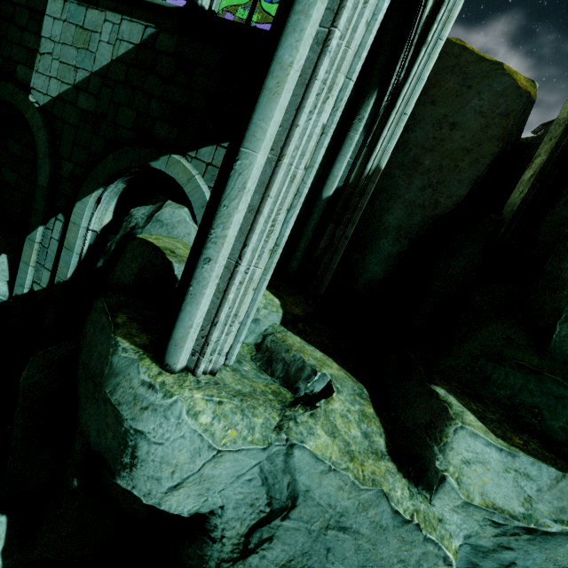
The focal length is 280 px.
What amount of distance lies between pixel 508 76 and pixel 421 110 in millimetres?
1406

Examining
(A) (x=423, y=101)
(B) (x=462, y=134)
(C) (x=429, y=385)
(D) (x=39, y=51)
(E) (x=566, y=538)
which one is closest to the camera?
(E) (x=566, y=538)

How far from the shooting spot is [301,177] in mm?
2682

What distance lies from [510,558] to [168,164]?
7271 millimetres

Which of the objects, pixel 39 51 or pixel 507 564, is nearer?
pixel 507 564

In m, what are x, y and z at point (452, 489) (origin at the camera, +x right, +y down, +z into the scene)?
(1.40, 1.71, 2.37)

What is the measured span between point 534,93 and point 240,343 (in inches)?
263

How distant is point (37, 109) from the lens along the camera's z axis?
22.4 ft

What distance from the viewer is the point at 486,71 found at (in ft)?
16.8

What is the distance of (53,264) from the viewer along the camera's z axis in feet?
23.7

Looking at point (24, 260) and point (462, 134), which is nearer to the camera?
point (462, 134)

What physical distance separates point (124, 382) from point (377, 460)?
2.42 metres

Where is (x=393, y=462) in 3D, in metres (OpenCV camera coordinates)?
(1.02, 1.67, 2.65)

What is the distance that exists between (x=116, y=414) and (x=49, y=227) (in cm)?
690

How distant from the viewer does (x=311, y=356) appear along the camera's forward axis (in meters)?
3.64

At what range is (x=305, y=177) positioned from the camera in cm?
270

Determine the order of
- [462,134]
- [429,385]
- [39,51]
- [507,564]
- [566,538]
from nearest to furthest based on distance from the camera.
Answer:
[566,538] < [507,564] < [429,385] < [462,134] < [39,51]

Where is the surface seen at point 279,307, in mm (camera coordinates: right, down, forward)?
(-74, 356, 4297)

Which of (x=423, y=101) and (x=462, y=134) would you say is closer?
(x=462, y=134)

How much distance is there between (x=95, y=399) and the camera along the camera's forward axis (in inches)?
113

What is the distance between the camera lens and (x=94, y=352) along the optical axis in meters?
3.12

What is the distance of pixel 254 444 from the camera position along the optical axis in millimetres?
2383

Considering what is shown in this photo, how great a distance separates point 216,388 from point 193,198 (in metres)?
4.34
